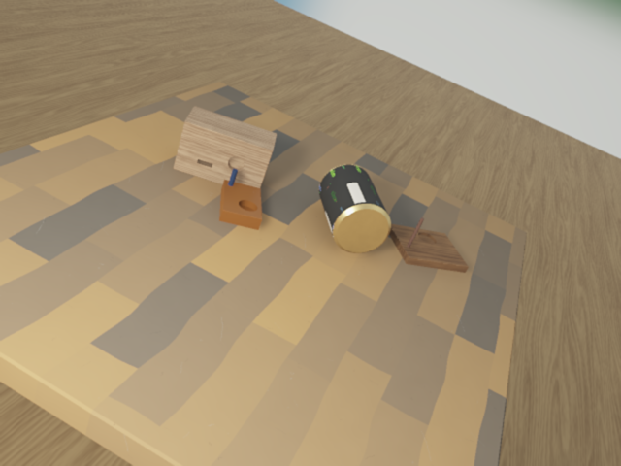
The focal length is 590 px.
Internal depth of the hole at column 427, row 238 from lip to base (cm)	0.4
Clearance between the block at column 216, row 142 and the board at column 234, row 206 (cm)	0.7
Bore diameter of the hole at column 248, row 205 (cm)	2.4
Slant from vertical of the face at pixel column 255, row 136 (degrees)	90
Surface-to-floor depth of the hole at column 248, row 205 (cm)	0.8
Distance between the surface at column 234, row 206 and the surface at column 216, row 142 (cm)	9.5
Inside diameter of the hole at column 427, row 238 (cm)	2.8
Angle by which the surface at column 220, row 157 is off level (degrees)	90
